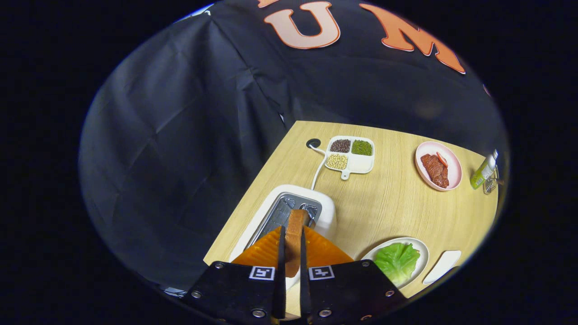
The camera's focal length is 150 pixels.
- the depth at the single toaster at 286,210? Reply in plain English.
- About 234 mm from the camera.
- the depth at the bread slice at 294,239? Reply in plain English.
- About 121 mm from the camera.
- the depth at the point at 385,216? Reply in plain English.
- About 302 mm from the camera.
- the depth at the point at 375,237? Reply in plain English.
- About 278 mm from the camera.
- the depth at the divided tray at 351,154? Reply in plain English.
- About 438 mm from the camera.
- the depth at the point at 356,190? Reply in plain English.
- About 377 mm from the camera.
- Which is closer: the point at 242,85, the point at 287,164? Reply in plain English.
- The point at 287,164 sits closer.
